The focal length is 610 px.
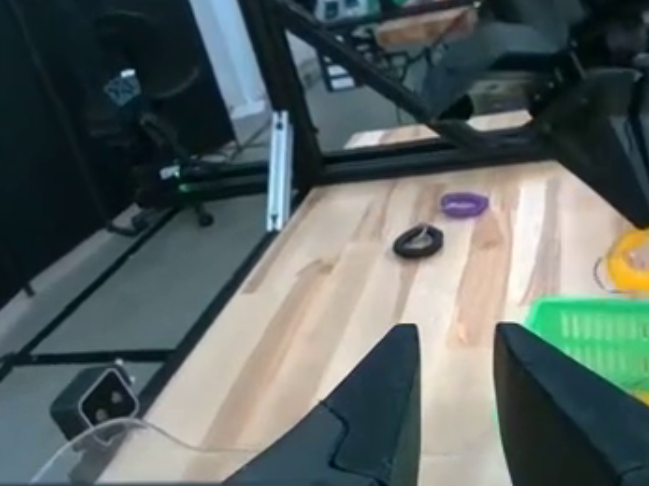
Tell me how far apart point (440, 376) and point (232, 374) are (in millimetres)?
174

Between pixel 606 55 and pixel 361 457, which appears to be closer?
pixel 361 457

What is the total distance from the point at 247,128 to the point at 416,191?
3.253m

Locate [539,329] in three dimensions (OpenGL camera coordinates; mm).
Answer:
(139, -56, -378)

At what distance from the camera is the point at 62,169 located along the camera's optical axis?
3019 millimetres

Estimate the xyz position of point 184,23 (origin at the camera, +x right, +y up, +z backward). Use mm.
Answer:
(-748, 1197, -3463)

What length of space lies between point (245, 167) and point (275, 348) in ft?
1.405

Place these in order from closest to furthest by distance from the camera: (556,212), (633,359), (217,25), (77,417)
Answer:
(633,359) < (77,417) < (556,212) < (217,25)

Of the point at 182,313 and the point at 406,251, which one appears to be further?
the point at 182,313

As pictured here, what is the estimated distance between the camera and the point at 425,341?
1.558 ft

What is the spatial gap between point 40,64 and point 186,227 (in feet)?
3.099

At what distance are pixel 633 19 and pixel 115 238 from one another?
10.379ft

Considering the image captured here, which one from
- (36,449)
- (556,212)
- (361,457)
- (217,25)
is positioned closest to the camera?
(361,457)

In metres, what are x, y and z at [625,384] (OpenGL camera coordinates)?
(0.194, -0.091, -0.368)

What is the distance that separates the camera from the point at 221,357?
536 millimetres

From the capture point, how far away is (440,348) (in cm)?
46.3

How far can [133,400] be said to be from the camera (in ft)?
1.603

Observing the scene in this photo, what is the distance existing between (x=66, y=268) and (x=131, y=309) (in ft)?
2.301

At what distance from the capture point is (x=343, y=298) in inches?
22.20

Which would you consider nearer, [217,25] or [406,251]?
[406,251]

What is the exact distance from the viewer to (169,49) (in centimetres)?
304.0

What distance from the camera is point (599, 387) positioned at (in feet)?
0.246

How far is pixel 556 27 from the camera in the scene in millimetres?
279
